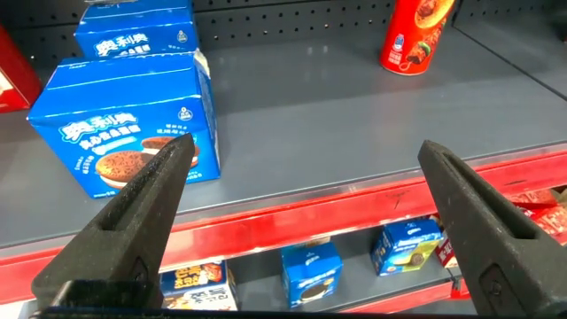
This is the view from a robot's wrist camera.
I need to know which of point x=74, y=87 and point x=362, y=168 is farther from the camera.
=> I think point x=362, y=168.
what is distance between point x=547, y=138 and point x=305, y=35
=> approx 33.6 cm
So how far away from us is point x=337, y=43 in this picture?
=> About 44.0 cm.
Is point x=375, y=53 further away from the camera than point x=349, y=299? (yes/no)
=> no
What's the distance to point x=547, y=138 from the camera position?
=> It's about 30.9 cm away.
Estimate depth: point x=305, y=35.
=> The depth is 44.9 cm.
